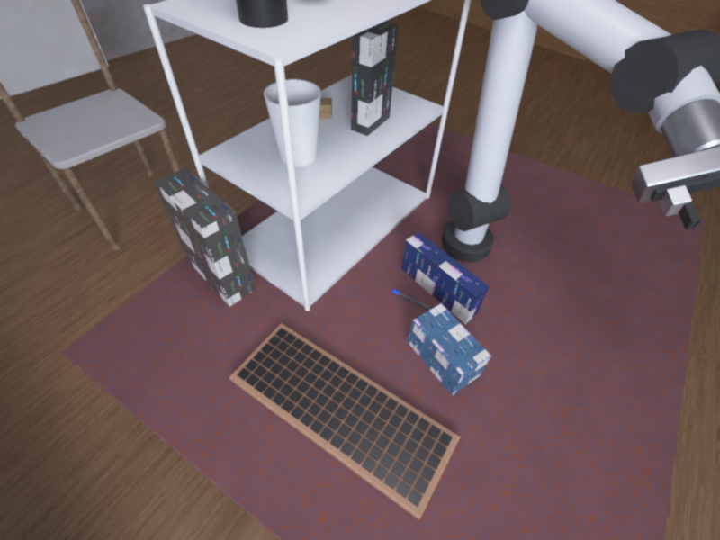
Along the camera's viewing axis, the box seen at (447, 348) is 25 inches out.
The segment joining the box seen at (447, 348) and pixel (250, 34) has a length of 20 inches.
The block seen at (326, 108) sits 30 inches from the camera.
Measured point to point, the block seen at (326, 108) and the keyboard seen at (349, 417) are 22 inches apart.
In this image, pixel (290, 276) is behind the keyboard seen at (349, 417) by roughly 7 inches.
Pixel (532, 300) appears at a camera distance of 32 inches.
